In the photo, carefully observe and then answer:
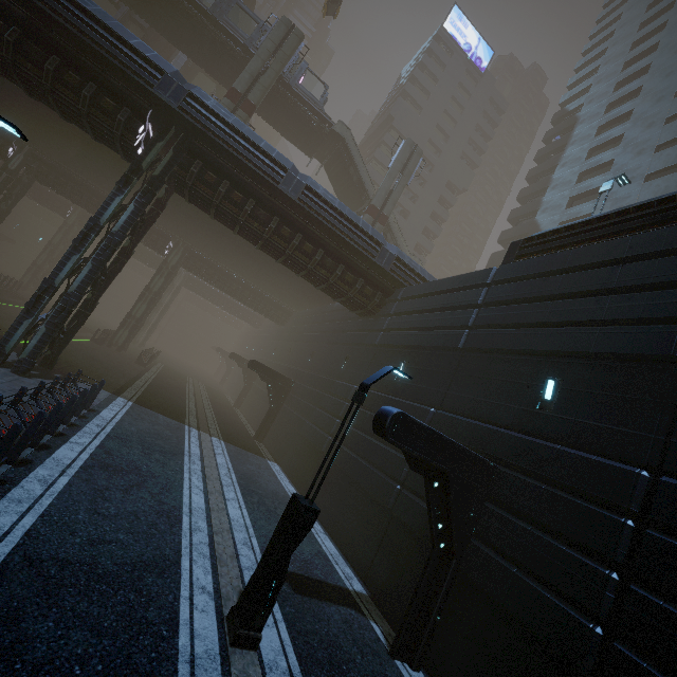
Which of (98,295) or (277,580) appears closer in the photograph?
(277,580)

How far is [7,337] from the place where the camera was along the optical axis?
12750mm

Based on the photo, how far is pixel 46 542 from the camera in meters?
5.88

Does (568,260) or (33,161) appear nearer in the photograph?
(568,260)

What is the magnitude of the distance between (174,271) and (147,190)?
65.9ft

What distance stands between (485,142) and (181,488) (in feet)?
215

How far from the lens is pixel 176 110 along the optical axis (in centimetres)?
1383

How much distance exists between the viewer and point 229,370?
5200 centimetres

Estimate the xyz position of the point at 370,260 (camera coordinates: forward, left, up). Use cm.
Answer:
(1772, -169, 407)

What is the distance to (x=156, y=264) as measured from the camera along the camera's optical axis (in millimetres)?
45469

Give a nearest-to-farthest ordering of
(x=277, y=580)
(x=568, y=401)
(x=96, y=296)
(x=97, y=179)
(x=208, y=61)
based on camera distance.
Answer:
(x=277, y=580)
(x=568, y=401)
(x=96, y=296)
(x=97, y=179)
(x=208, y=61)

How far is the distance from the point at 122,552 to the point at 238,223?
13.9 metres

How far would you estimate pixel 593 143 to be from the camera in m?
33.2

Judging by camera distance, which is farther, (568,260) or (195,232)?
(195,232)

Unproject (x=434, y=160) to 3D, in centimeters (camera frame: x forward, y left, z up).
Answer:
(5188, -1467, 2732)

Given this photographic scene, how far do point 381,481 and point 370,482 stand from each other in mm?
587

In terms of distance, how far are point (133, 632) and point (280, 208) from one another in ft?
50.8

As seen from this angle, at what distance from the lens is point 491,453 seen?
9031mm

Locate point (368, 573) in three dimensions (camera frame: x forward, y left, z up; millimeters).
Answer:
(10602, -944, -7371)

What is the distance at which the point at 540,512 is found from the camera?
736cm

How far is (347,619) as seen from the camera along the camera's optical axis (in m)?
8.26

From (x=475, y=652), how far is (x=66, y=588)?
790 centimetres

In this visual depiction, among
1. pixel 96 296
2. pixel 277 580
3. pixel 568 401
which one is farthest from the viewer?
pixel 96 296
